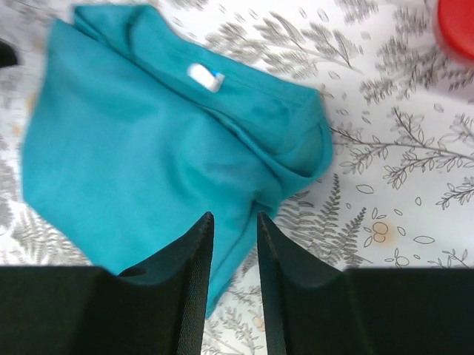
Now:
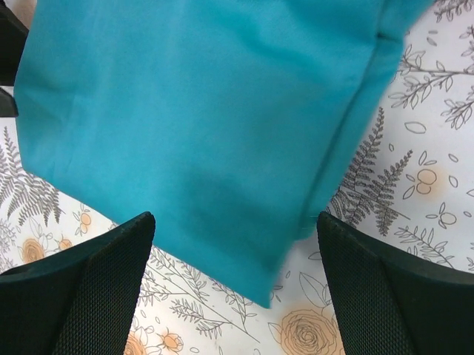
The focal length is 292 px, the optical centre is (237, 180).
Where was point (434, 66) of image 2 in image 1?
[371, 139]
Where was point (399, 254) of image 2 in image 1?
on the gripper
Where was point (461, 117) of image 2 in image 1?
[399, 179]
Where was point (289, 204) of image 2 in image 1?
hidden
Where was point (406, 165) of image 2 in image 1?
[363, 219]
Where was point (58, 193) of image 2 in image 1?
hidden
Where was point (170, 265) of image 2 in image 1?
hidden
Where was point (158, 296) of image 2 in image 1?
hidden
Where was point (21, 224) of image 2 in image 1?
hidden
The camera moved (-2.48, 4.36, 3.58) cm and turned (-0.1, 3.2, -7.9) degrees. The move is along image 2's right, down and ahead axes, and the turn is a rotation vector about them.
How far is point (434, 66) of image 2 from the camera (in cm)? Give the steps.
In image 1: (371, 139)
Lens distortion: small
With the camera's turn undone = (371, 139) rotated by (0.1, -3.2, 7.9) degrees = (356, 157)
Shift in y = 157 - 66 = 91 px
Pixels from centre = 157 - 180 = -23 px
Depth = (focal length · move down - pixels from centre · move ahead) / shift = (292 · 4.36 - (-23) · 3.58) / 91 = (1273.12 - (-82.34)) / 91 = 1355.46 / 91 = 14.9 cm
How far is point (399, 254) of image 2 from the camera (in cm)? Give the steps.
In image 1: it moves with the camera, so can't triangulate
Depth ≈ 9.1 cm
